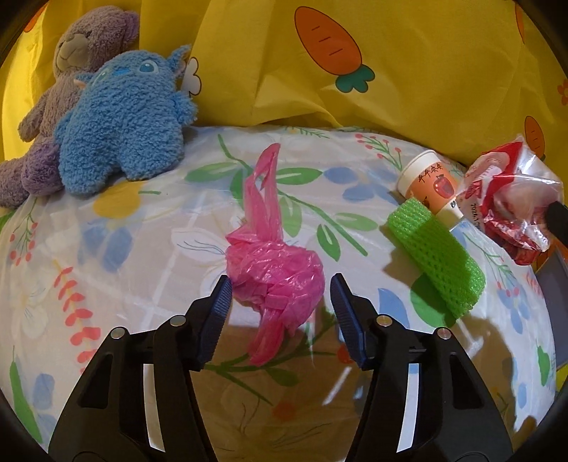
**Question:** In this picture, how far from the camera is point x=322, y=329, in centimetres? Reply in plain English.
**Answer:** From the lens, point x=322, y=329 is about 12.6 cm away.

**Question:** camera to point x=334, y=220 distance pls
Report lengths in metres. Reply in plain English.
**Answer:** The estimated depth of point x=334, y=220 from the camera is 0.193 m.

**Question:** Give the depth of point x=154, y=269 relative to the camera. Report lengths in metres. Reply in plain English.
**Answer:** Point x=154, y=269 appears at a camera distance of 0.138 m.

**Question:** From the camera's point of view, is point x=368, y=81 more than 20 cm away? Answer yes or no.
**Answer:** yes

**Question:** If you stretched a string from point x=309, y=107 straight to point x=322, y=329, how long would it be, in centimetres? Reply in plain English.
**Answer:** A string stretched from point x=309, y=107 to point x=322, y=329 would measure 28.7 cm.

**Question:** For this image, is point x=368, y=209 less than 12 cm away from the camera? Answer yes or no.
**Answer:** no

